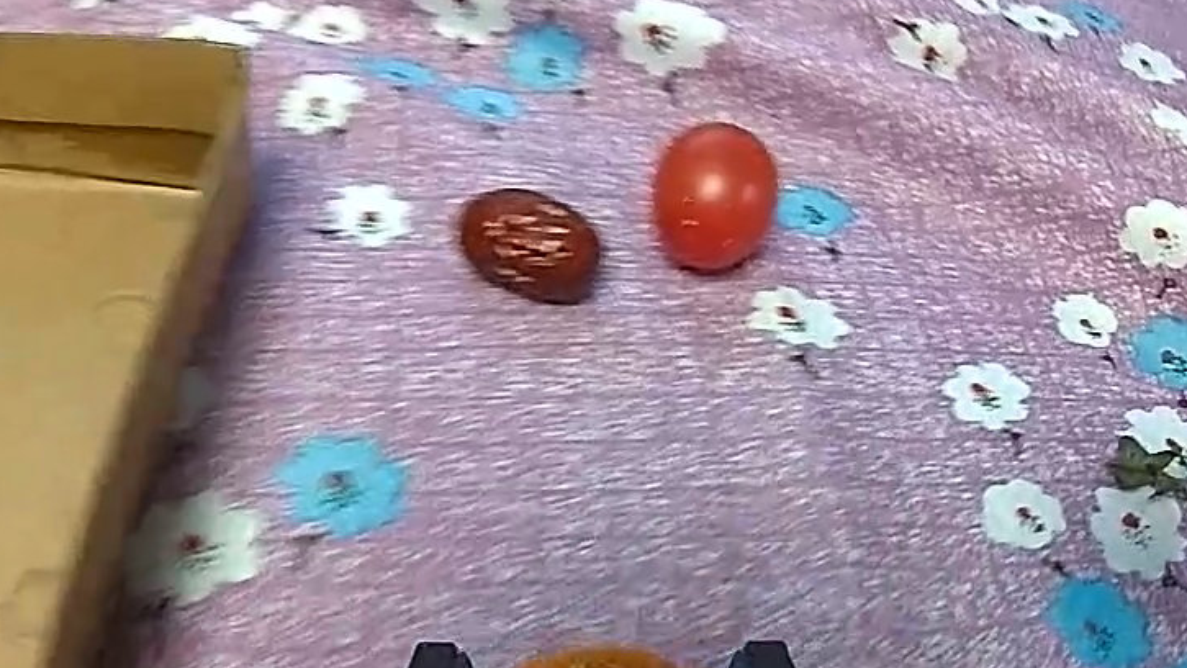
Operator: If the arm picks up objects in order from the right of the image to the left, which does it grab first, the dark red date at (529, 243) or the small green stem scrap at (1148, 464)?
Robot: the small green stem scrap
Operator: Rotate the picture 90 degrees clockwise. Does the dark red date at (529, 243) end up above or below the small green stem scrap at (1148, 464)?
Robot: above
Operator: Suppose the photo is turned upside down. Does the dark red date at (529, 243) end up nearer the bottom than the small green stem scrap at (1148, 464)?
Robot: yes
